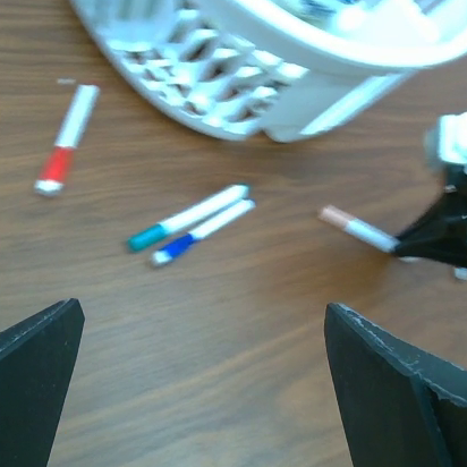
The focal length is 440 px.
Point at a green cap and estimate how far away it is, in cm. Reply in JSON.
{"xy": [154, 234], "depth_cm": 34.3}
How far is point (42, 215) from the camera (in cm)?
32.2
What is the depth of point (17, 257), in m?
0.304
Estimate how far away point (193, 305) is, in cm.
34.7
